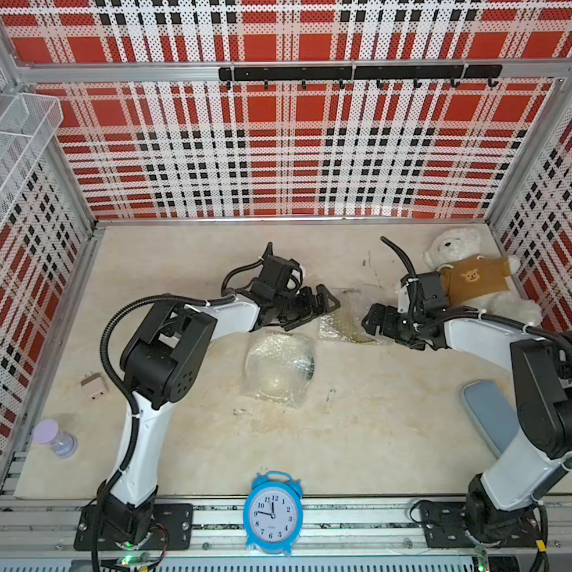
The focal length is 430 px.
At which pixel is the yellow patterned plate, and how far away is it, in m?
(349, 325), 0.987 m
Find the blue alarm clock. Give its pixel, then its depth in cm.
(272, 507), 74.6 cm
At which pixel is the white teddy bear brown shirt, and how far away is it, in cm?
(472, 279), 99.6 cm
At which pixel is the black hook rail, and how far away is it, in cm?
(455, 72), 90.3 cm
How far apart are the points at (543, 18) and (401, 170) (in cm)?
43.6
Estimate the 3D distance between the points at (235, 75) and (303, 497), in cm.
84.3
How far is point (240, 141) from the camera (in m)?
1.09
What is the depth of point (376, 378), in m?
0.94
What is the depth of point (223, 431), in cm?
85.8
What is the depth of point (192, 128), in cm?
105.2
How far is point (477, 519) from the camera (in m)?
0.66
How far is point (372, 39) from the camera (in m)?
0.88
